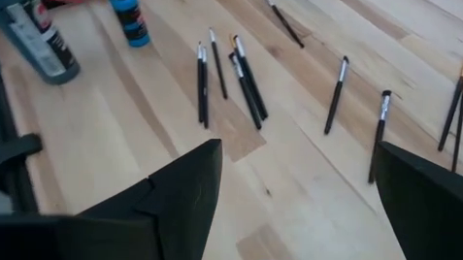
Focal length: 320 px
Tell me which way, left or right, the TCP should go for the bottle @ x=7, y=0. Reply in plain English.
Measured against the claw, the bottle @ x=7, y=0 lies left.
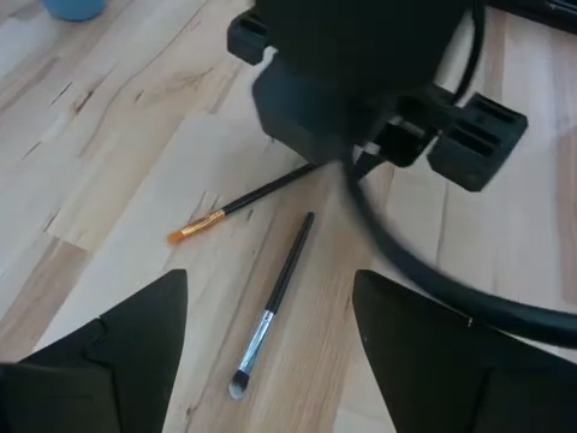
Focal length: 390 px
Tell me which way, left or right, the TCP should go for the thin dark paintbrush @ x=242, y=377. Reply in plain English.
Measured against the claw, the thin dark paintbrush @ x=242, y=377 lies left.
